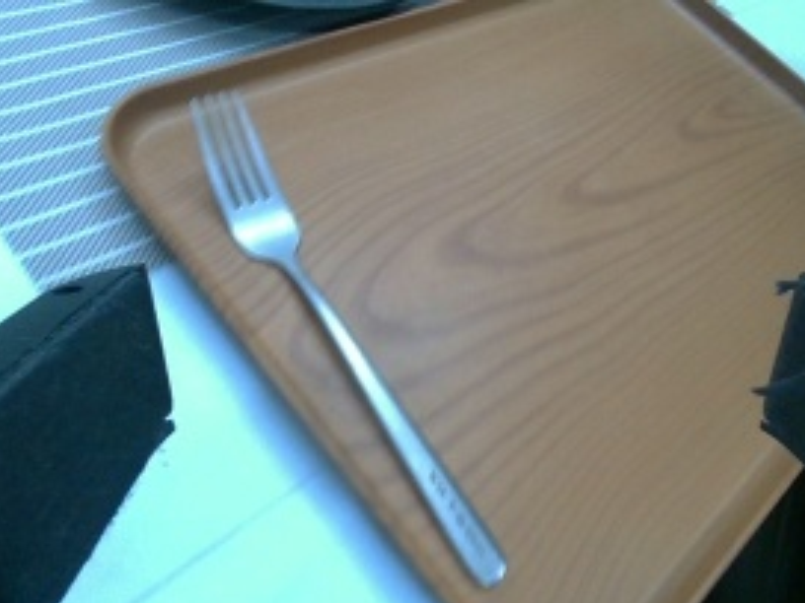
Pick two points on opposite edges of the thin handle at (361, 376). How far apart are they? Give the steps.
Real size ≈ 12.9 cm
Endpoints: (287, 264), (499, 582)
Apparent size = sqrt((499 - 287)^2 + (582 - 264)^2) = 382 px
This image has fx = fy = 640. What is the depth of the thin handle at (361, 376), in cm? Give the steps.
Depth = focal length * real size / apparent size = 640 * 12.9 / 382 = 21.6 cm
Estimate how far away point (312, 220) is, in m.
0.246
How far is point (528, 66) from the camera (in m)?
0.332
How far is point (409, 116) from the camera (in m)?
0.289
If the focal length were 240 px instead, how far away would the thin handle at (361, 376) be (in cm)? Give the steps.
Depth = focal length * real size / apparent size = 240 * 12.9 / 382 = 8.1 cm
